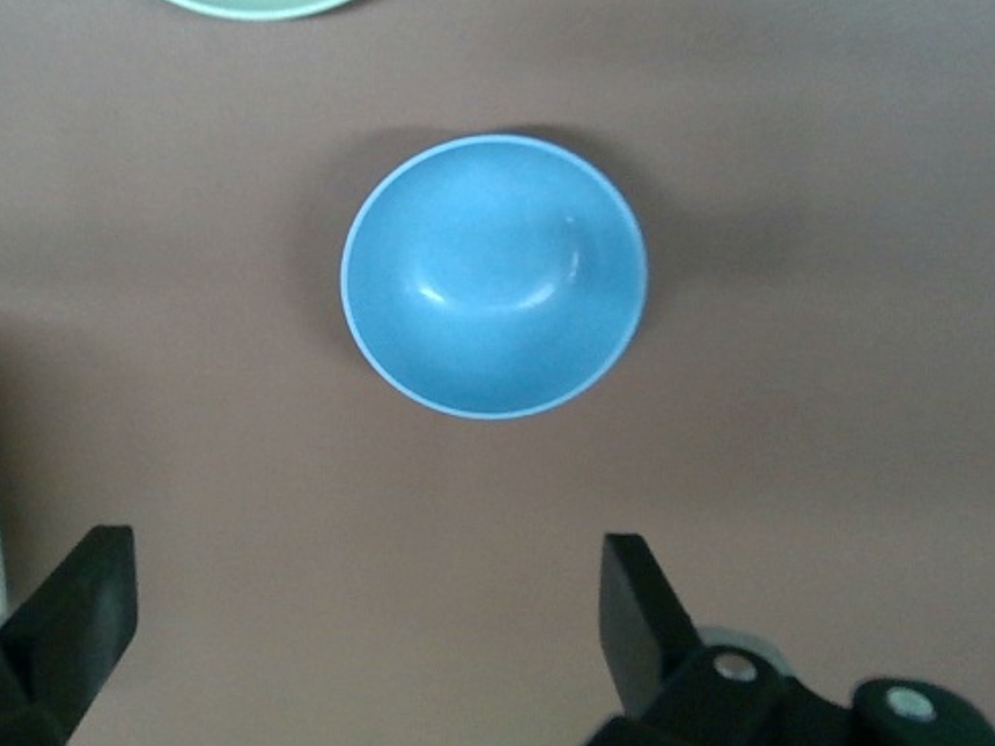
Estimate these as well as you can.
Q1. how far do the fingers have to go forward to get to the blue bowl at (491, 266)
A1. About 0.234 m, forward only.

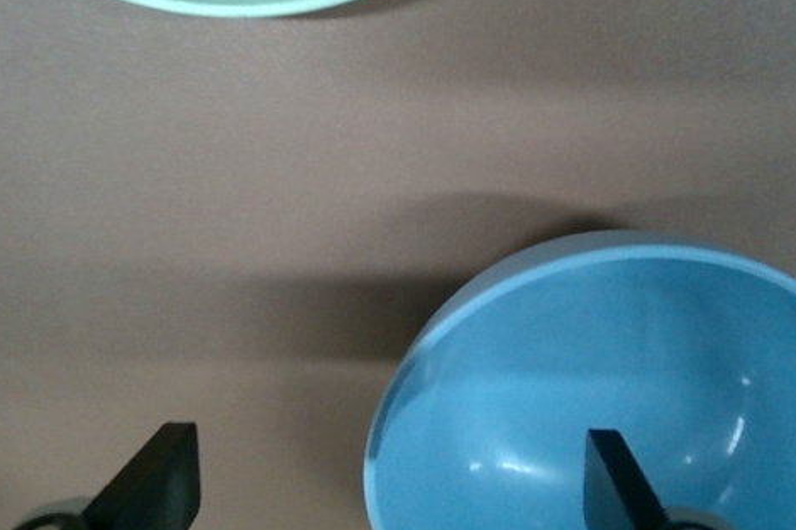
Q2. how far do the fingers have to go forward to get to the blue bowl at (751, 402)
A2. About 0.035 m, forward only.

